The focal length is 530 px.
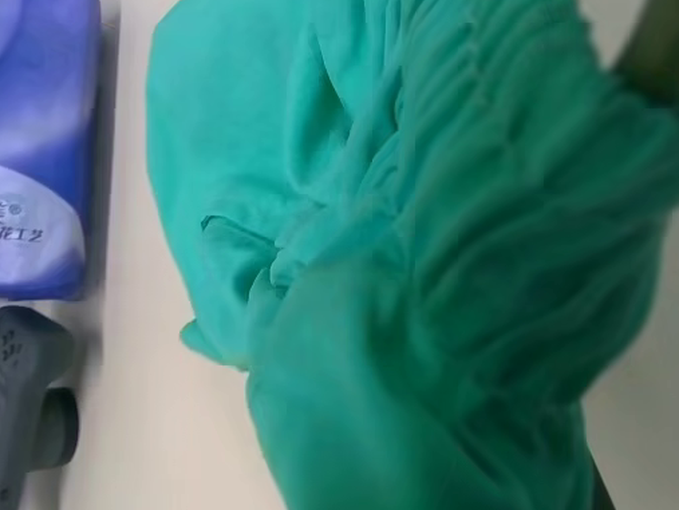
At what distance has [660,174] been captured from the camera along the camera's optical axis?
90 millimetres

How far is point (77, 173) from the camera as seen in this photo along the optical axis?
40.0 cm

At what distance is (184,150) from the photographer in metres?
0.203

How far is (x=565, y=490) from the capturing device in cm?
6.7

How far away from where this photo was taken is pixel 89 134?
0.407m

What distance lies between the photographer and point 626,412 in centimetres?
13.3

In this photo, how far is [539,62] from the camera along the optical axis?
0.093 m

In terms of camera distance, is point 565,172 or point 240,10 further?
point 240,10

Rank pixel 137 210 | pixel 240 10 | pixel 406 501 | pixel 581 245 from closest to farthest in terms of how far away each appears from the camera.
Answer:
pixel 406 501
pixel 581 245
pixel 240 10
pixel 137 210

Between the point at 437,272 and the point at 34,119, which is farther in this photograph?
the point at 34,119

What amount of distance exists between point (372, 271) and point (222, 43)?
14.2 centimetres

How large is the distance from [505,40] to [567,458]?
7.3 cm

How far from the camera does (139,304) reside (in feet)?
1.199

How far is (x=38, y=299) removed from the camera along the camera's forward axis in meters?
0.393

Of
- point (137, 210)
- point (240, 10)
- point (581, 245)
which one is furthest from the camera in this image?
point (137, 210)

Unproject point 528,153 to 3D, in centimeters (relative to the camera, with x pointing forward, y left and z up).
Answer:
(8.6, -3.1, 1.7)

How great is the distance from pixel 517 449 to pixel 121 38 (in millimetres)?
465

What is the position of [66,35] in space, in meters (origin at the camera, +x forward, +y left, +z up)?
(0.402, 0.202, 0.164)

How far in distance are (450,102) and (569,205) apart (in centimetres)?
3.0

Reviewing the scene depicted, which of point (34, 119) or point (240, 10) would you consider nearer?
point (240, 10)

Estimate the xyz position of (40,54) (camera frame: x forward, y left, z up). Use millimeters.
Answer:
(395, 217, 147)

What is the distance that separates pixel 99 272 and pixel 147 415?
5.27 inches

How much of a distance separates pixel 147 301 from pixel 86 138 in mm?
143
